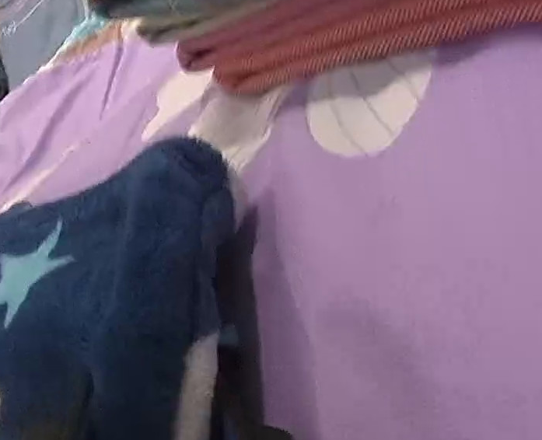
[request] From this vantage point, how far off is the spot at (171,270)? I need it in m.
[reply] 0.113 meters.
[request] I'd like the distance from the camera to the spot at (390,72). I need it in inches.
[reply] 6.3 inches.
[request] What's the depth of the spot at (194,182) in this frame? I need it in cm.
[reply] 13.4 centimeters.
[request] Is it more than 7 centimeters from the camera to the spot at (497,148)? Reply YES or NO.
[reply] YES.
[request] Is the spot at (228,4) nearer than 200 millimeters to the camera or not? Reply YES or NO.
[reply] YES.
